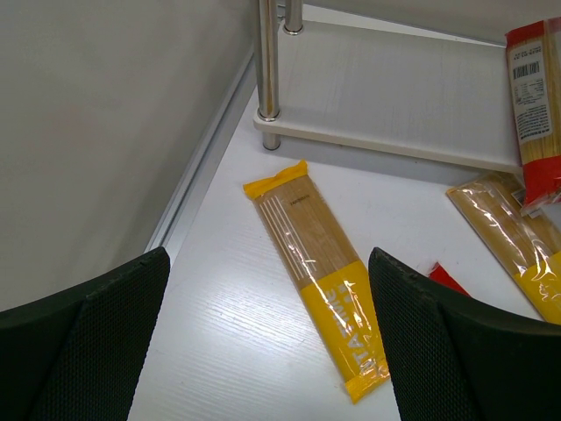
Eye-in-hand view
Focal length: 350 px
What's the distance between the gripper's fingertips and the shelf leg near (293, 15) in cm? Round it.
43 cm.

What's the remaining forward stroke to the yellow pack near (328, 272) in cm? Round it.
12 cm.

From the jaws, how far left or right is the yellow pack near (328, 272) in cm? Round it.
6 cm right.

